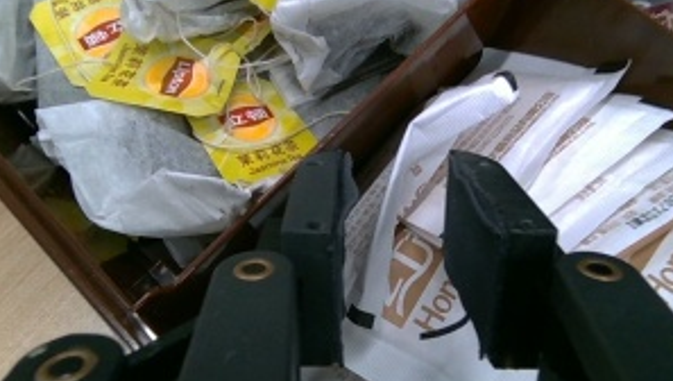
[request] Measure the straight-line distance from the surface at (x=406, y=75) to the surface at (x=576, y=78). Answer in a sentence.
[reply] The surface at (x=576, y=78) lies at a distance from the surface at (x=406, y=75) of about 0.050 metres.
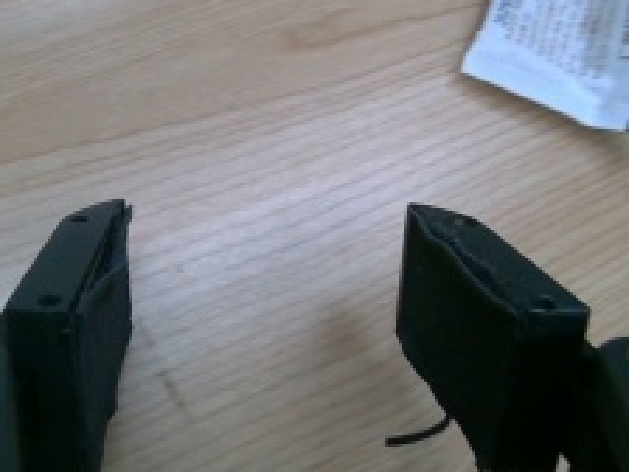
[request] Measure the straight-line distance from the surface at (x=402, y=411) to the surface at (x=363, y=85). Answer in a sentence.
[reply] The surface at (x=363, y=85) lies at a distance from the surface at (x=402, y=411) of about 0.072 metres.
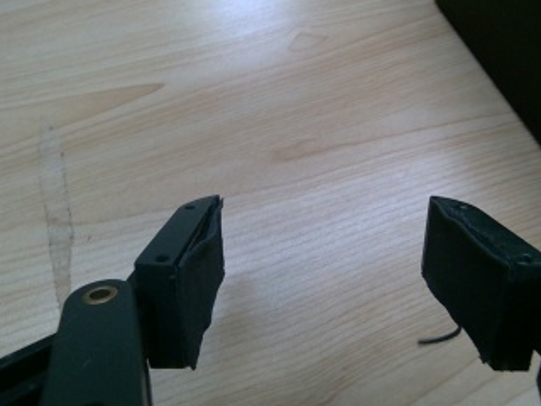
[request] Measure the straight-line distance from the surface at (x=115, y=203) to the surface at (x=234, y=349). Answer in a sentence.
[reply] The surface at (x=234, y=349) lies at a distance from the surface at (x=115, y=203) of about 0.075 metres.
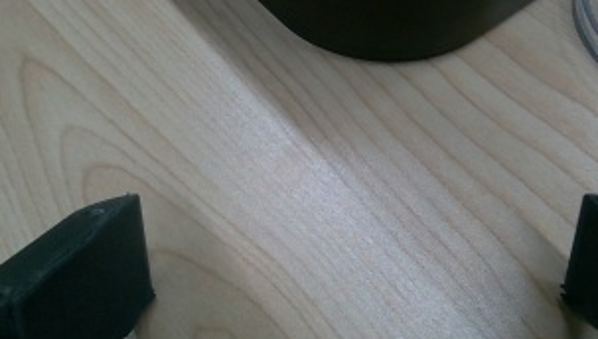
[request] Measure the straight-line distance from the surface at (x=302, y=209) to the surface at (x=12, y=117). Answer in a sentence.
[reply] The surface at (x=12, y=117) lies at a distance from the surface at (x=302, y=209) of about 0.099 metres.
